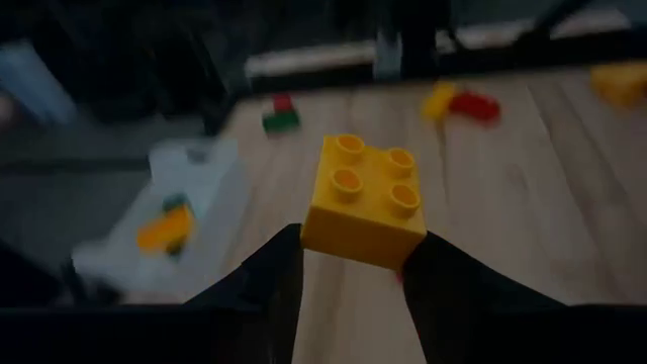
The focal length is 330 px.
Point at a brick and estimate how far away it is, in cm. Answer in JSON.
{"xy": [366, 199], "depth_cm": 8.7}
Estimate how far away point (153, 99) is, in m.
2.521
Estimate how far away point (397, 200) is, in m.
0.090
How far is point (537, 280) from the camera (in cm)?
30.8
